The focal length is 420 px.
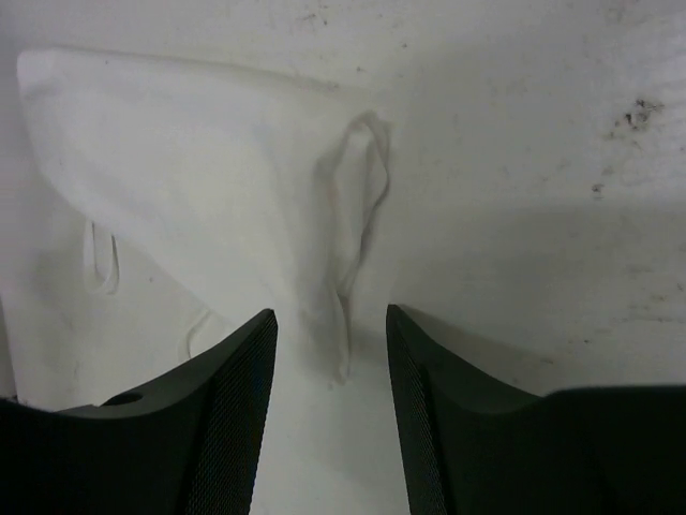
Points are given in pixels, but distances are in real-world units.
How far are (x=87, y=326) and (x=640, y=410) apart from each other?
16.07 inches

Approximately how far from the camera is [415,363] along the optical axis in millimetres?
93

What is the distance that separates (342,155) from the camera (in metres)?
0.153

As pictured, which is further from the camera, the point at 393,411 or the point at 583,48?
the point at 393,411

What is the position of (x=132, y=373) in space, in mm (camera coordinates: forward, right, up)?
(309, -157, -83)

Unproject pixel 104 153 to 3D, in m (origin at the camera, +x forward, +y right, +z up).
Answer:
(0.277, -0.160, 0.071)

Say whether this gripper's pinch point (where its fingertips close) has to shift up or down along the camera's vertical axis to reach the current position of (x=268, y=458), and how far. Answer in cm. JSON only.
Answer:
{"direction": "down", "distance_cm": 8.1}

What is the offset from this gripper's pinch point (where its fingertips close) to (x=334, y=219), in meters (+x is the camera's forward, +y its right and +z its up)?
(0.010, 0.001, 0.035)

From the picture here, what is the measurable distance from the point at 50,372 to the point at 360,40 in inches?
19.41

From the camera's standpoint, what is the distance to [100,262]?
32.0 cm

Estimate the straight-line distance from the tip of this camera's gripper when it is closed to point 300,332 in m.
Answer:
0.035

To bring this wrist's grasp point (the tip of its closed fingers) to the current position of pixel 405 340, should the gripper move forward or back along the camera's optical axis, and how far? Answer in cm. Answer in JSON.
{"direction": "back", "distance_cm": 4.0}

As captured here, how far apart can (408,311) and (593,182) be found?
69 mm

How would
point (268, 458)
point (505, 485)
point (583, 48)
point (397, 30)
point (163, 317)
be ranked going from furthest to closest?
point (163, 317) → point (268, 458) → point (397, 30) → point (583, 48) → point (505, 485)

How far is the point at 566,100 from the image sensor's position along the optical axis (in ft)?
0.352

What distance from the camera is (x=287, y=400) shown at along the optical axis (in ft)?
0.644

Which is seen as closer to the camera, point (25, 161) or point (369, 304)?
point (369, 304)

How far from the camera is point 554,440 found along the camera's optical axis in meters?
0.037

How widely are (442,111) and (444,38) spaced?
21 millimetres

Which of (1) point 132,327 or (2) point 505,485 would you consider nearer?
(2) point 505,485

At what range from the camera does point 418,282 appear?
0.470 feet

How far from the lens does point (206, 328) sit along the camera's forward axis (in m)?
0.233

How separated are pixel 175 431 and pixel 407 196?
102mm

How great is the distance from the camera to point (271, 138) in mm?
173

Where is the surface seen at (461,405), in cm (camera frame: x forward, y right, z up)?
(6.5, 1.8, -2.2)

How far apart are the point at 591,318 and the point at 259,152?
137 millimetres

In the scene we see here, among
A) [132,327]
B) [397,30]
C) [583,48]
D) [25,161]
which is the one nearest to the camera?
[583,48]
